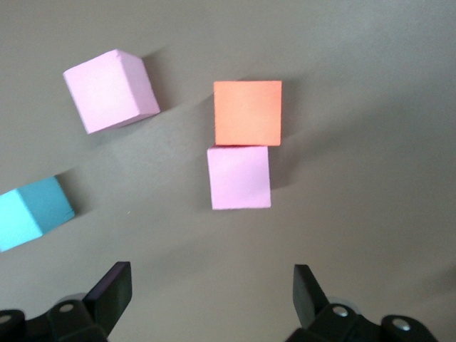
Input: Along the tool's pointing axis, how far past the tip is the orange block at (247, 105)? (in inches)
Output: Close to 4.2 in.
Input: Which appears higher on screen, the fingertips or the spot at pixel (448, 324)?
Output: The fingertips are higher in the image.
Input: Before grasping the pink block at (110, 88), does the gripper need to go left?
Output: Yes
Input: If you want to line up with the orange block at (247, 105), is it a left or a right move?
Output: Right, judging by the image.
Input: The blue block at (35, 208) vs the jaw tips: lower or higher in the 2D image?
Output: In the 2D image, the blue block at (35, 208) appears higher than the jaw tips.
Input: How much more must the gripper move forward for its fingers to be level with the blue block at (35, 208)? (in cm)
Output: The blue block at (35, 208) is 15.0 cm ahead.
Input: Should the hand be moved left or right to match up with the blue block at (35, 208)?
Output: Left, judging by the image.
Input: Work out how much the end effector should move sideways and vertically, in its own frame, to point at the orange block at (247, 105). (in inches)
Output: Go 1.0 in right and 4.7 in up.
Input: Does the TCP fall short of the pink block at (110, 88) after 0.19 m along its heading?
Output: No
